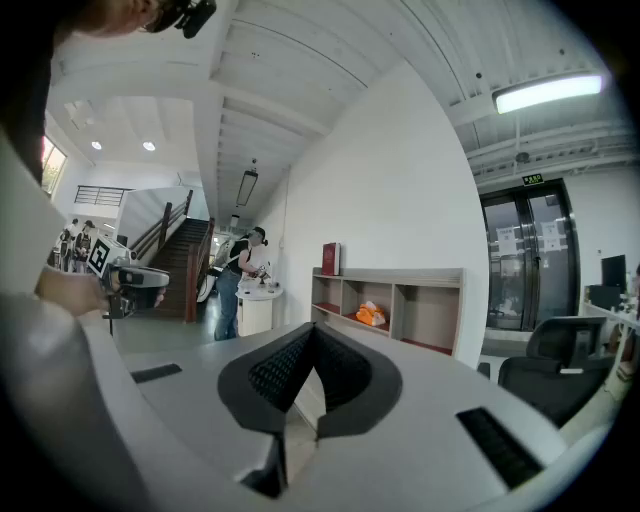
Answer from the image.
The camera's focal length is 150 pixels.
How far into the scene is the spot at pixel <348, 288>, counting from the camera? Answer in centimeters.
84.3 centimeters

what is distance of the spot at pixel <335, 187> to the camera
Answer in centimeters.
118.3 centimeters

Of the two, the tissue pack seen at <371, 316> and the spot at pixel <219, 134>, which one is farther back?
The spot at pixel <219, 134>

Which one is farther, camera-wise: the spot at pixel <355, 258> or the spot at pixel <440, 224>?
The spot at pixel <355, 258>

